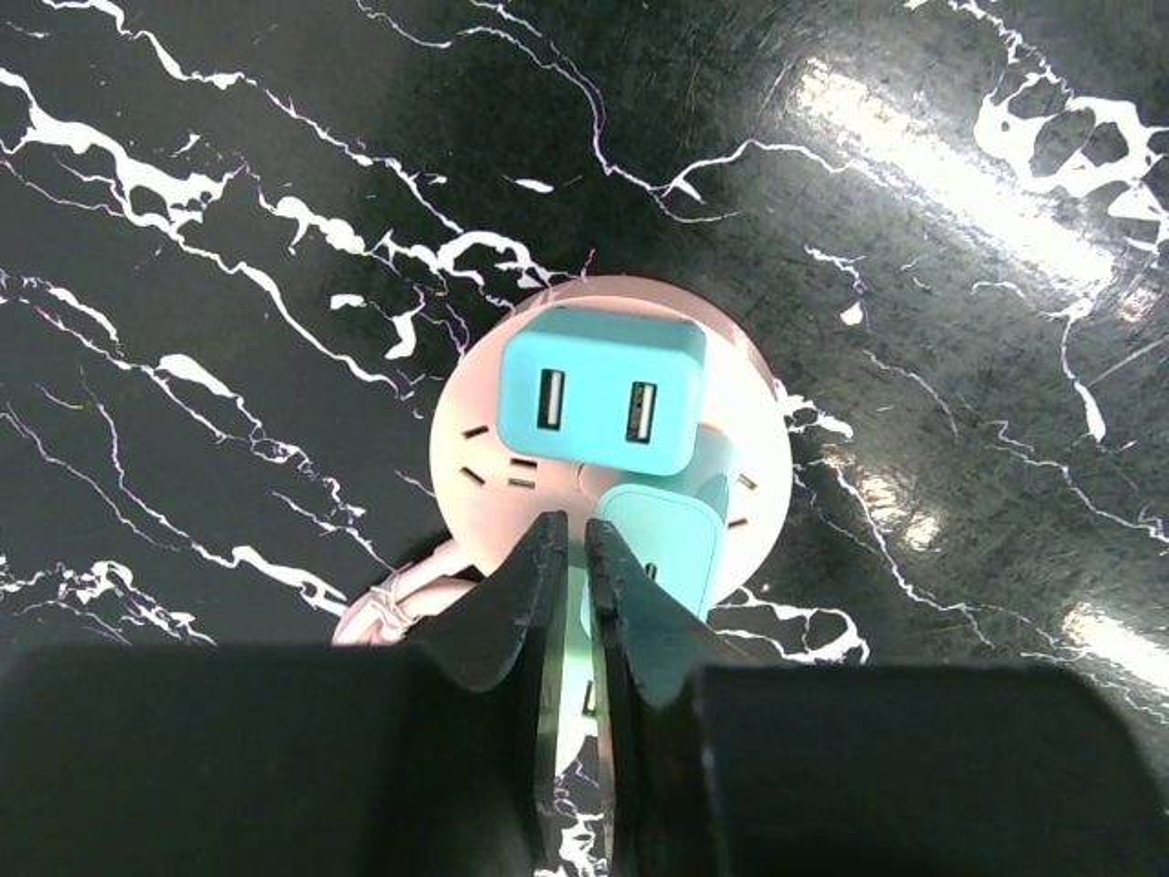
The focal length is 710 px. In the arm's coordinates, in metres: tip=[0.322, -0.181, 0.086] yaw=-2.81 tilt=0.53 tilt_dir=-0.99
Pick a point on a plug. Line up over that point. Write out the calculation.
Plug: pixel (598, 384)
Spot straight below the gripper: (604, 460)
Error right in the image ≈ 0.003 m
Error up in the image ≈ 0.033 m
Image right, in the arm's axes = (cos(yaw), sin(yaw)) = (cos(-2.81), sin(-2.81)) = (-0.946, -0.326)
Image up, in the arm's axes = (-sin(yaw), cos(yaw)) = (0.326, -0.946)
Move = error right · image right + error up · image up = 0.003 · (-0.946, -0.326) + 0.033 · (0.326, -0.946) = (0.008, -0.032) m
Goal = tip + move = (0.322, -0.181) + (0.008, -0.032) = (0.330, -0.213) m
Length of the move = √(0.008² + (-0.032)²) = 0.033 m
Lined up before moving (within 0.02 m)? 0.033 ≥ 0.02, so no
